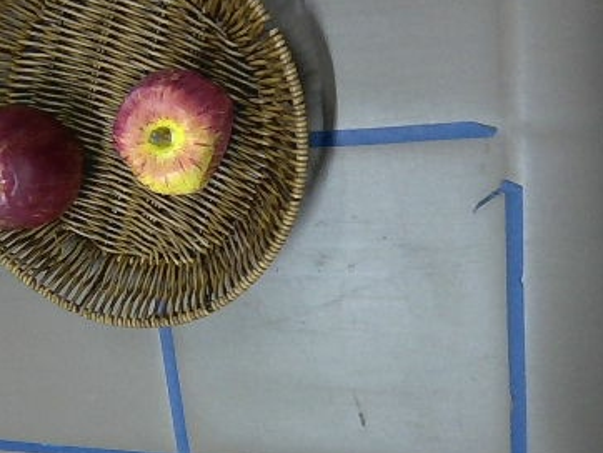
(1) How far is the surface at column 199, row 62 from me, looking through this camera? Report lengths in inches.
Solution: 16.8
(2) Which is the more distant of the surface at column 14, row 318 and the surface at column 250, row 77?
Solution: surface at column 14, row 318
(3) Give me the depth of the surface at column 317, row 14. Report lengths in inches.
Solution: 16.2
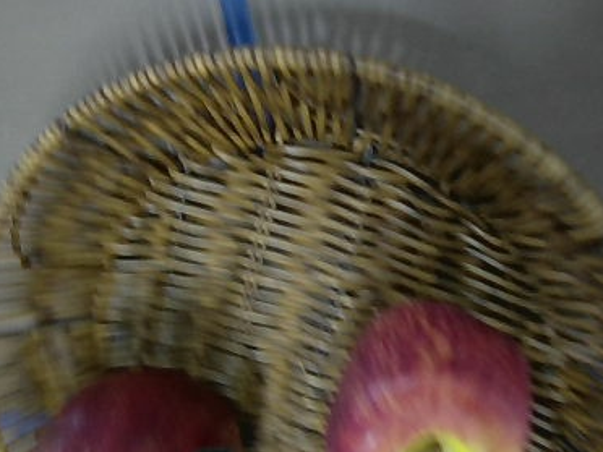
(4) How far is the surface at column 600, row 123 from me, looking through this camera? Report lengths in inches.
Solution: 9.0
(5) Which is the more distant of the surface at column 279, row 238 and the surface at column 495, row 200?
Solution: surface at column 279, row 238
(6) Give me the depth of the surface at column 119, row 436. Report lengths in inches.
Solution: 10.4
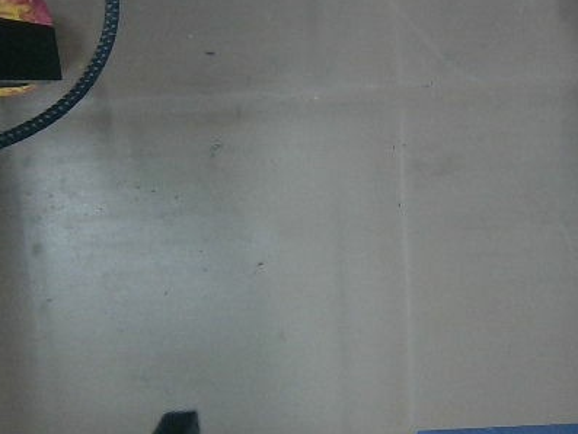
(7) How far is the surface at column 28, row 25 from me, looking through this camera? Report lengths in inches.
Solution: 14.9
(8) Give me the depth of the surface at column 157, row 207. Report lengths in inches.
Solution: 17.9
